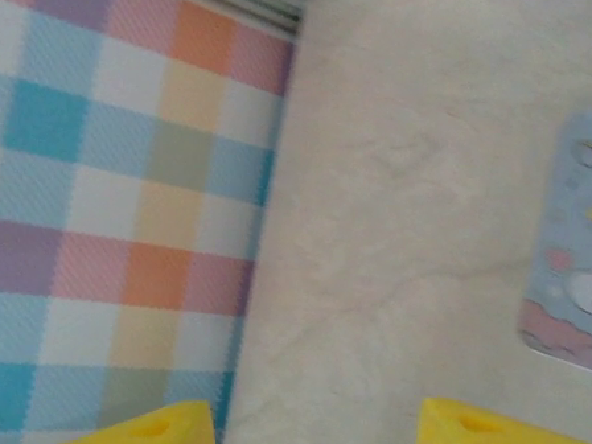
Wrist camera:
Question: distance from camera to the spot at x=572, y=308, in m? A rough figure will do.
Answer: About 0.25 metres from the camera.

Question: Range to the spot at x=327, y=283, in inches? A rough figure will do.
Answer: About 23 inches from the camera.

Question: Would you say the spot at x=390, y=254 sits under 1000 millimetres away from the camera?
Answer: Yes

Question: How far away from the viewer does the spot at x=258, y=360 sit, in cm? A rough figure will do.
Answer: About 68 centimetres from the camera.

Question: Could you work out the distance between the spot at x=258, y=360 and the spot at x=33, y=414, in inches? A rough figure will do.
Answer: That's roughly 12 inches.

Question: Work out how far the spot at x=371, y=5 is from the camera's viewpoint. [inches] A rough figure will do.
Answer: 24 inches from the camera.

